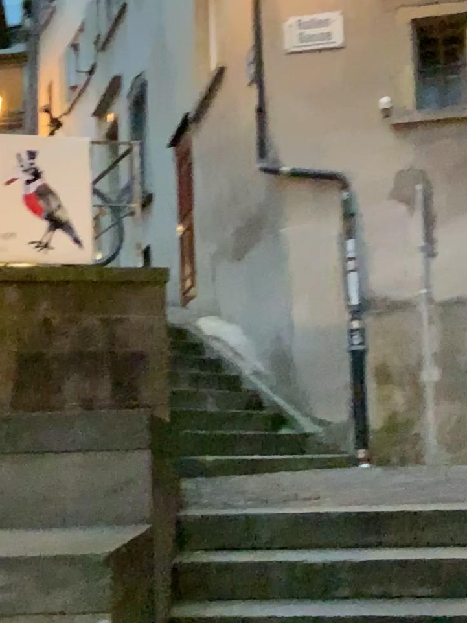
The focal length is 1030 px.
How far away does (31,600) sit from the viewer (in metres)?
2.04

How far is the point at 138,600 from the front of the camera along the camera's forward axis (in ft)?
8.78

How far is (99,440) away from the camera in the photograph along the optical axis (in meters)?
3.08

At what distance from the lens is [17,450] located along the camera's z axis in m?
3.11

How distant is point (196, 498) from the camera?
4554mm

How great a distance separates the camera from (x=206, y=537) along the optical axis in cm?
422

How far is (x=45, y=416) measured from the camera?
3.17 metres
